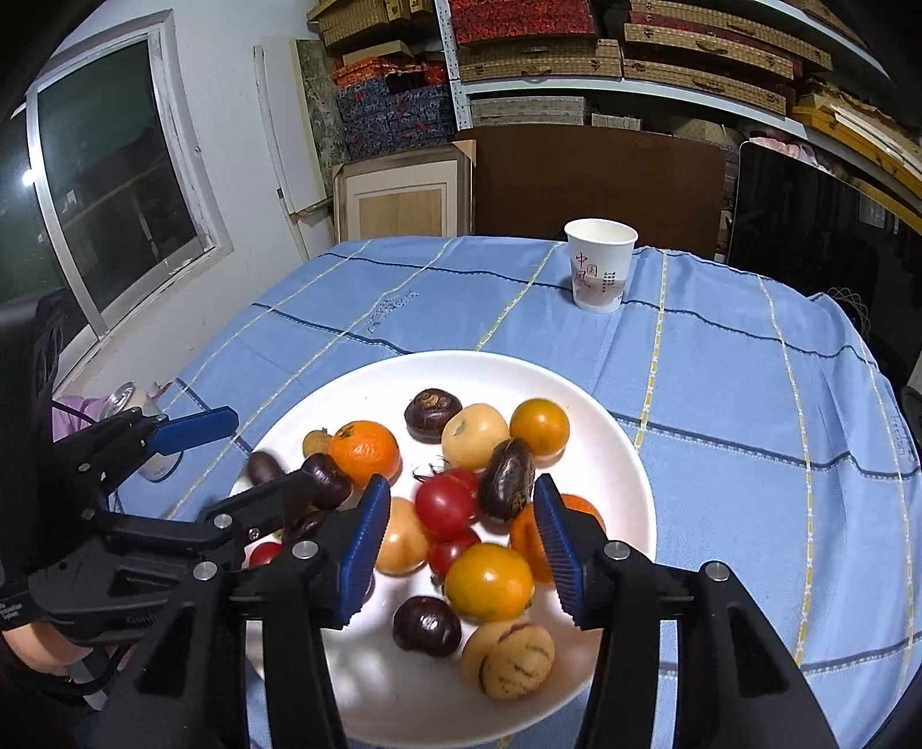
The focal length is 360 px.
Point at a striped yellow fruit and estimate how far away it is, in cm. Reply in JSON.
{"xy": [507, 660], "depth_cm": 11.2}
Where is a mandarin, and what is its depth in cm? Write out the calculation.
Position in the image: (372, 453)
Endpoints: (345, 425), (389, 479)
Size in pixels = √((389 - 345)² + (479 - 425)²) = 70 px
Actual size ≈ 4.3 cm
Distance = focal length × actual size / size in pixels = 360 × 4.3 / 70 = 22.1 cm
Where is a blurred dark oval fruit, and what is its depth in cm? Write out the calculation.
Position in the image: (507, 479)
Endpoints: (499, 522), (516, 437)
Size in pixels = √((516 - 499)² + (522 - 437)²) = 87 px
Actual size ≈ 4.5 cm
Distance = focal length × actual size / size in pixels = 360 × 4.5 / 87 = 18.6 cm
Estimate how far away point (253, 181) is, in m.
1.014
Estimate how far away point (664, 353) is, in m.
0.288
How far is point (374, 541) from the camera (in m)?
0.097
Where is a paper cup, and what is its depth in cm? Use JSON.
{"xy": [600, 265], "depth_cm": 30.1}
